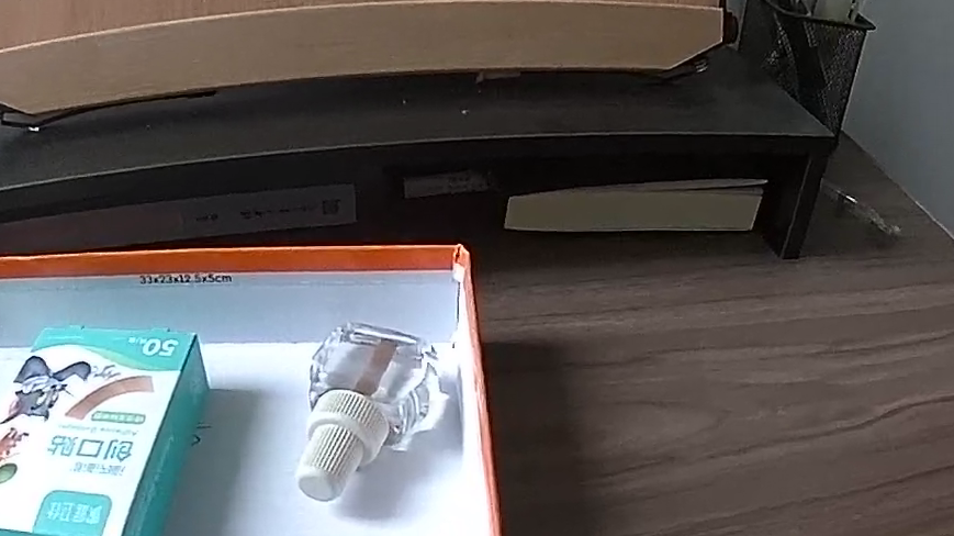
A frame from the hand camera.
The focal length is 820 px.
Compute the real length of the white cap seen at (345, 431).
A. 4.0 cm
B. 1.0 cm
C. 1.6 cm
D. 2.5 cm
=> A.
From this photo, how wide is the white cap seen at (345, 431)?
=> 2.3 cm
